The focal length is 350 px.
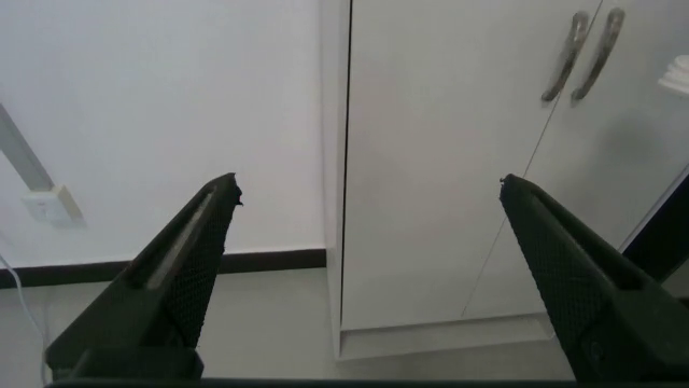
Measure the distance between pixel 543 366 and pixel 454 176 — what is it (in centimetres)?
57.7

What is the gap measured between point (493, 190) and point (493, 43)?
0.601ft

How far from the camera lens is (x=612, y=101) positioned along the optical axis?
374 mm

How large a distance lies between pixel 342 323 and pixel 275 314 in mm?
222

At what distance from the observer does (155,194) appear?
0.676 m

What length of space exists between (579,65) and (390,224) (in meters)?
0.263

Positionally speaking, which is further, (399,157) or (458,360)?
(458,360)

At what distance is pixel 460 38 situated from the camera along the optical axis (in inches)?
12.19

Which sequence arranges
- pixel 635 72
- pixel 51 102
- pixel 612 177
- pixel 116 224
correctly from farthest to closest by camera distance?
1. pixel 116 224
2. pixel 51 102
3. pixel 612 177
4. pixel 635 72

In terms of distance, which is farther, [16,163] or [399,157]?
[16,163]

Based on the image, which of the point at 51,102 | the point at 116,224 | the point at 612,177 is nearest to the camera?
the point at 612,177

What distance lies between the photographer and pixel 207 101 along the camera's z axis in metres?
0.579

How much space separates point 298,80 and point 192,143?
22.2 centimetres

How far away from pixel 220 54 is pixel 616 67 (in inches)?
20.08

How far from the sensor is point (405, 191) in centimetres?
41.5

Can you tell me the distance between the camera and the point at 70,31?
498 mm

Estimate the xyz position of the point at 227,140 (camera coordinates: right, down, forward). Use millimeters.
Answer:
(-200, -99, 623)

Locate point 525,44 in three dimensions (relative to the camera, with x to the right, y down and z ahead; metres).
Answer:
(0.172, -0.141, 0.322)

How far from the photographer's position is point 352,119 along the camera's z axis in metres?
0.344

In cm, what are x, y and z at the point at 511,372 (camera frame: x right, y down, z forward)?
(35.0, 35.8, 70.3)

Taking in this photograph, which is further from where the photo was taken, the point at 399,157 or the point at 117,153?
the point at 117,153

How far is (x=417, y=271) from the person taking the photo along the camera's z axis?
52.6cm

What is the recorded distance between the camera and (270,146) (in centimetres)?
63.8
